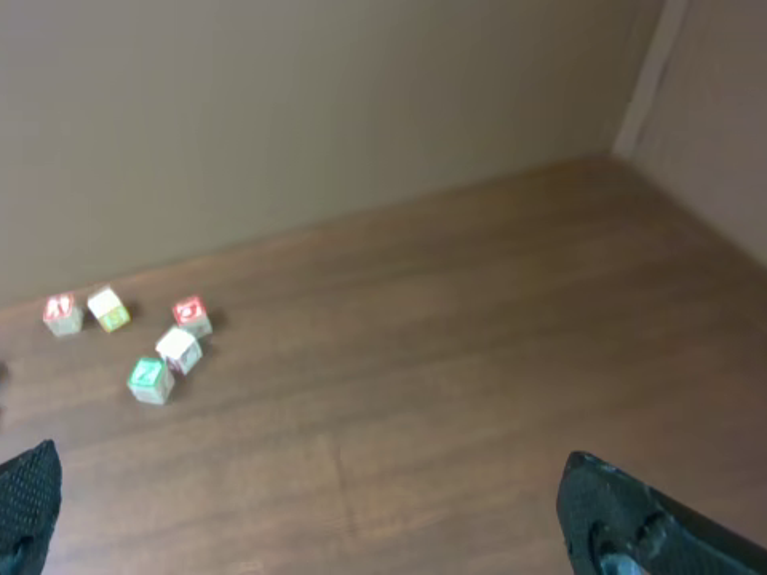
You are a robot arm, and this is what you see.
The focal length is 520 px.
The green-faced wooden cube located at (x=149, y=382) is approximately 38 mm in width.
